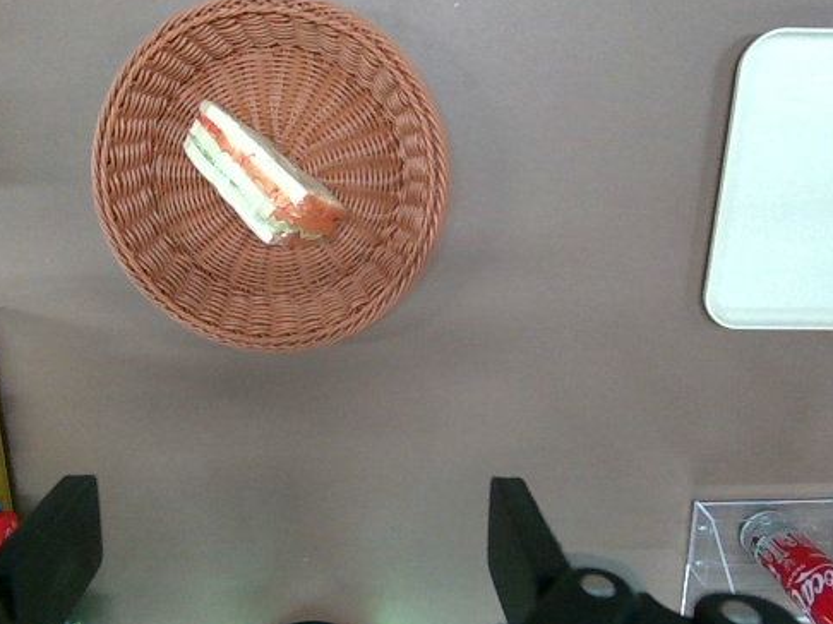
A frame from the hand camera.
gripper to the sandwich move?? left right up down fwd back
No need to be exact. left: 0.05m, up: 0.07m, forward: 0.34m
